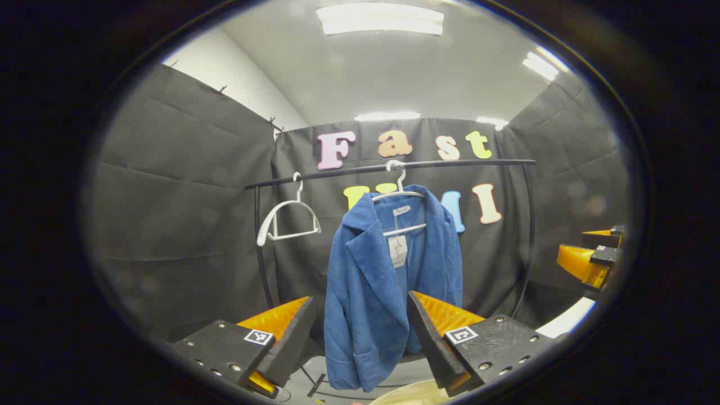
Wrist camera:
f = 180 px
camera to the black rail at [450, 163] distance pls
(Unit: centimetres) Approximately 46.4 centimetres
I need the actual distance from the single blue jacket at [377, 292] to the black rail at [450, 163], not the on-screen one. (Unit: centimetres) Approximately 43.3 centimetres
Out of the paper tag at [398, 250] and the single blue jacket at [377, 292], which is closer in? The single blue jacket
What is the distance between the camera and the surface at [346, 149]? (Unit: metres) Approximately 1.244 metres
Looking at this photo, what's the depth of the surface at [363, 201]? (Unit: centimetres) Approximately 38.2 centimetres
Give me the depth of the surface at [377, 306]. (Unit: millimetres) Approximately 335 millimetres
